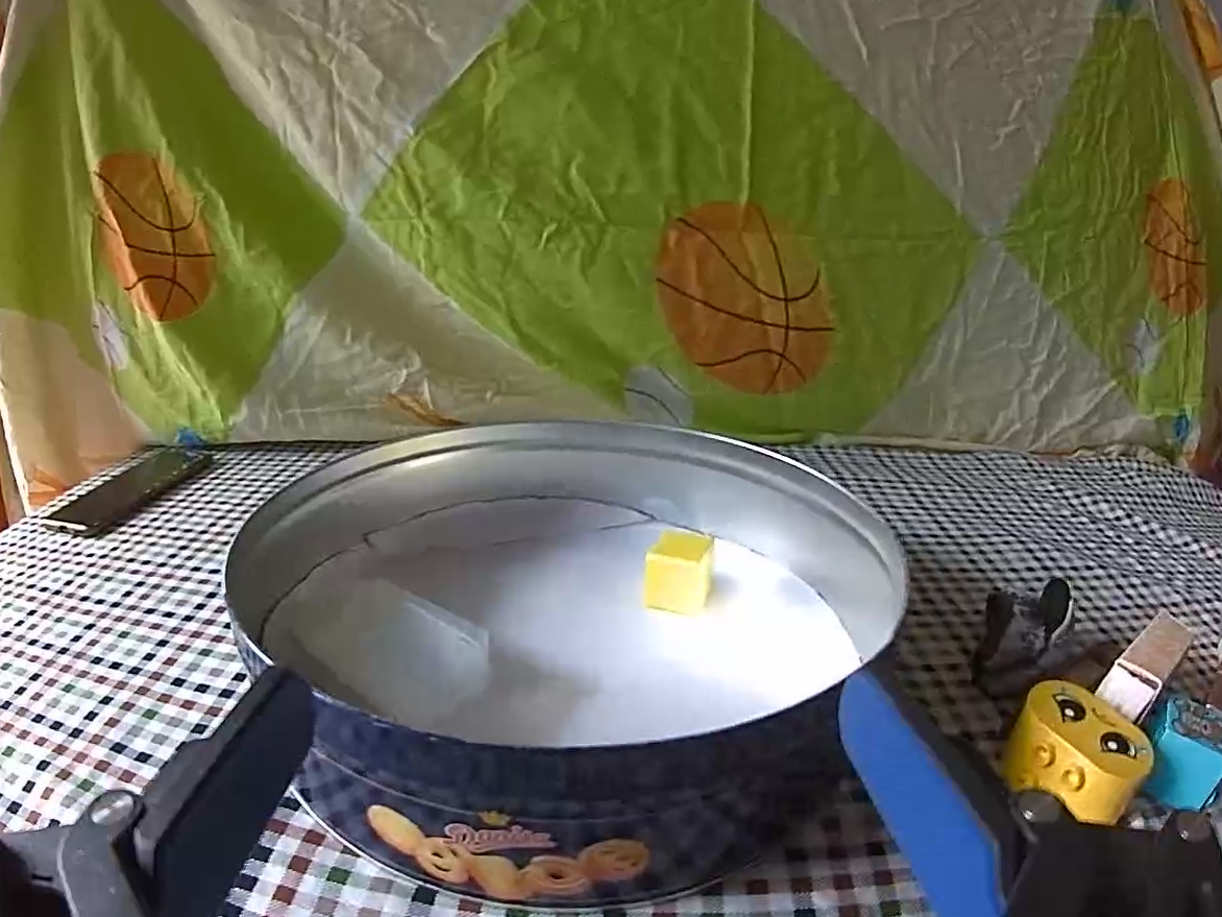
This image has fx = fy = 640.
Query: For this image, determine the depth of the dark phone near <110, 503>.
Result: 401 millimetres.
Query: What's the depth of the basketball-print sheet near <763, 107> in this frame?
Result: 427 millimetres.
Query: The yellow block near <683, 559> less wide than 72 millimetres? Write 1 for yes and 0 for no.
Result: 1
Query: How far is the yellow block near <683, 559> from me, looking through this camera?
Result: 285 millimetres.
